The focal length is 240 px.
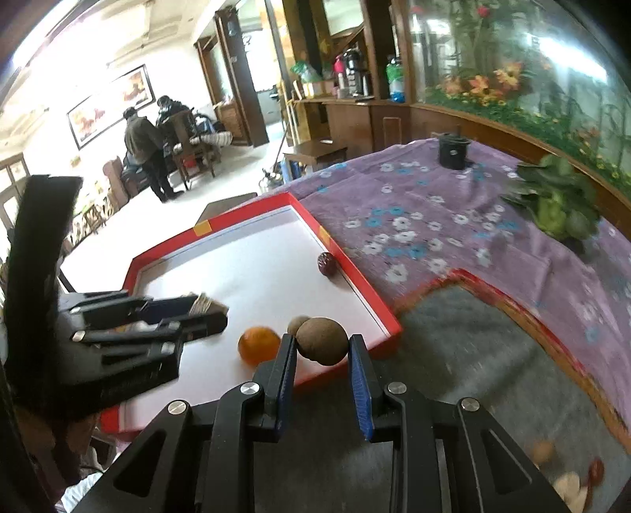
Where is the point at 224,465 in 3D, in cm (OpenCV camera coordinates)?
(-2.2, 4.4, 4.3)

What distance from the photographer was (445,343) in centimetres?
17.3

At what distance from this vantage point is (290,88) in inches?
60.59

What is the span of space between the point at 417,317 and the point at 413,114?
4.636 feet

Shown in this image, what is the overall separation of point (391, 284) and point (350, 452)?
0.155m

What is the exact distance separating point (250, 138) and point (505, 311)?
387.4 centimetres

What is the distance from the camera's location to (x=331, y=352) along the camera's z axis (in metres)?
0.111

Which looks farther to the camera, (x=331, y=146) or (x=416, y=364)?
(x=331, y=146)

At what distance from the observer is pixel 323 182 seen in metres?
0.383

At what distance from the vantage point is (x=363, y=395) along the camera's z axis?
0.242ft

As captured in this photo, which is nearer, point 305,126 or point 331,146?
point 331,146

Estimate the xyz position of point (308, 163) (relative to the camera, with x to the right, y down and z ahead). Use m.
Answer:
(-0.060, -0.692, 1.312)

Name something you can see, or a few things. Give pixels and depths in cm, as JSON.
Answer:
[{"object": "brown round fruit", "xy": [321, 341], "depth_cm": 11.2}, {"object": "date", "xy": [326, 264], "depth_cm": 23.1}, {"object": "grey felt-lined red tray", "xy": [493, 300], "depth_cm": 18.2}]

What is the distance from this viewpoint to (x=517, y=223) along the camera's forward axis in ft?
0.847

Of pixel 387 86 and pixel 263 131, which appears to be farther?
pixel 263 131

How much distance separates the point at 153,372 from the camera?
0.086 metres

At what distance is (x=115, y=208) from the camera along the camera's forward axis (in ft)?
9.573

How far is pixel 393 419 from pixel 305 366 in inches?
4.70
